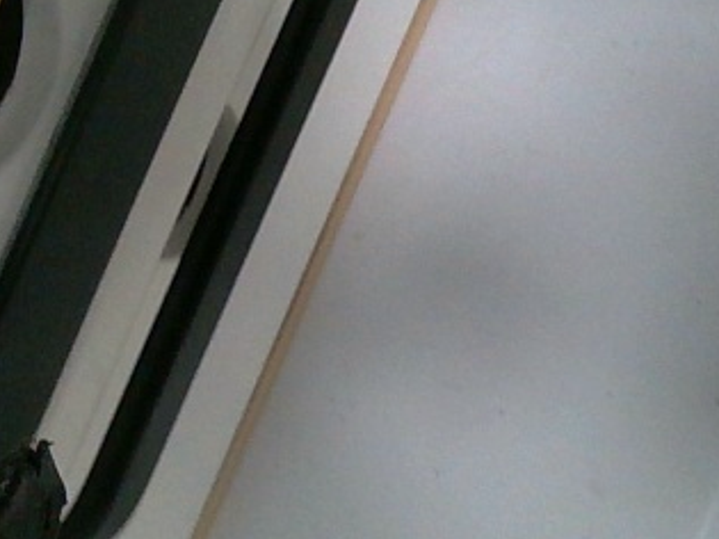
In this image, the depth of the spot at pixel (610, 403) is roughly 30 centimetres.
From the handle at (320, 5) to the spot at pixel (516, 419) it is 18 centimetres.
The distance between the lens and the handle at (320, 5) is 16 centimetres.
The depth of the spot at pixel (510, 192) is 32 centimetres.
In this image, the depth of the spot at pixel (669, 39) is roughly 31 centimetres.
The real-world distance between the spot at pixel (510, 192) and the spot at pixel (55, 263) is approximately 19 centimetres.
The Euclidean distance from the spot at pixel (450, 140) to the spot at pixel (610, 403) measures 10 centimetres.
